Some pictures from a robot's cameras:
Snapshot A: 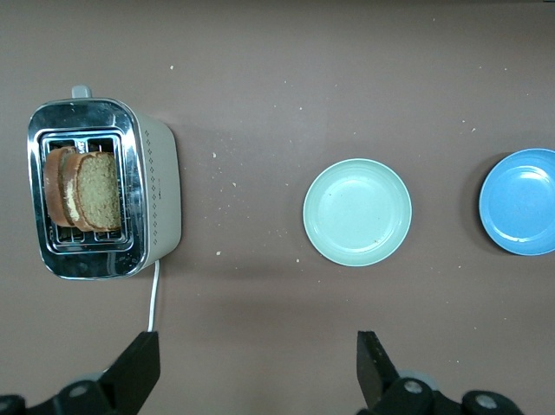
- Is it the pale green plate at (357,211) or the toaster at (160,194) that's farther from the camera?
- The pale green plate is further away.
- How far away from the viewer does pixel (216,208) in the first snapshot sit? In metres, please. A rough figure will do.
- It's about 0.63 m away.
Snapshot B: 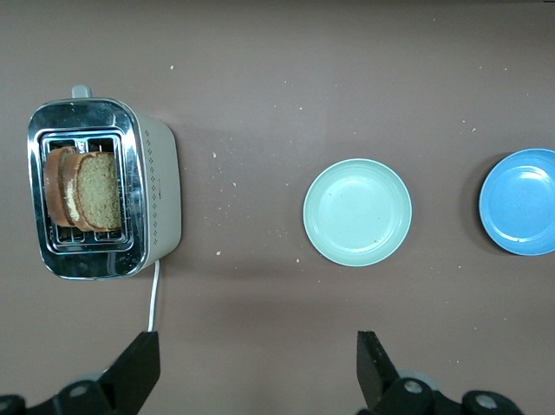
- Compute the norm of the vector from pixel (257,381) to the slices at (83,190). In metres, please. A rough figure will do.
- roughly 0.49 m
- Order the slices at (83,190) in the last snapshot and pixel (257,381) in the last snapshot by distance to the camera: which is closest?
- Closer: the slices at (83,190) in the last snapshot
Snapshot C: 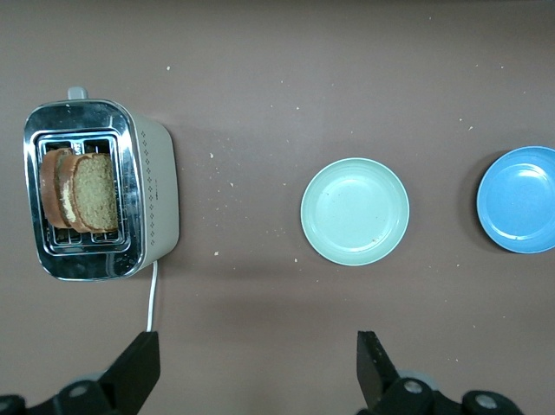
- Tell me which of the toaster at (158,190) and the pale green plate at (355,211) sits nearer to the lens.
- The toaster, I think.
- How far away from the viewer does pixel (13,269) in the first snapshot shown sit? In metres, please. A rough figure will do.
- Pixel (13,269) in the first snapshot shown sits about 0.64 m away.
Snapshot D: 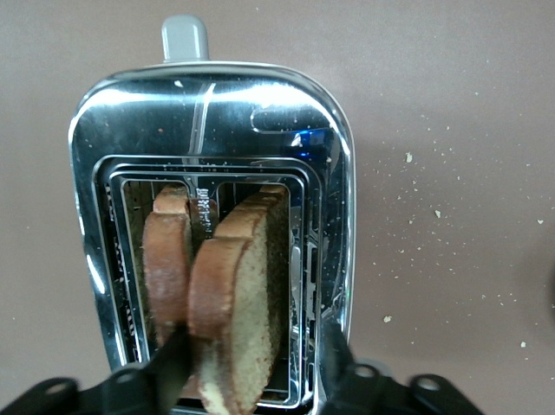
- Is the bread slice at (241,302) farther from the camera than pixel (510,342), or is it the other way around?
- Pixel (510,342), it's more distant.
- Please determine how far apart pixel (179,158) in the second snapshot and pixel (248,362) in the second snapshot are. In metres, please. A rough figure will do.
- About 0.42 m apart.
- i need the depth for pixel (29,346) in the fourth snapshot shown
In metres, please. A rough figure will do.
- About 0.47 m.
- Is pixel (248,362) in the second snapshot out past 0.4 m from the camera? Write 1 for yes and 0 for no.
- 1
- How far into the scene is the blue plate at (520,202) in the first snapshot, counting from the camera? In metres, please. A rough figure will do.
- 0.63 m or so.
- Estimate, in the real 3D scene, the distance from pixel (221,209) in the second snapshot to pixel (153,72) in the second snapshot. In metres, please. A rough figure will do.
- Roughly 0.28 m.
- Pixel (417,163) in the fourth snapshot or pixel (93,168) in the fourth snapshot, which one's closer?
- Going with pixel (93,168) in the fourth snapshot.
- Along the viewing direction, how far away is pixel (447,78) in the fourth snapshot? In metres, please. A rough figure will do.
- 0.30 m from the camera.
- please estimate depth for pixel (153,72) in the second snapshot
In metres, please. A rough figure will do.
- Roughly 0.61 m.
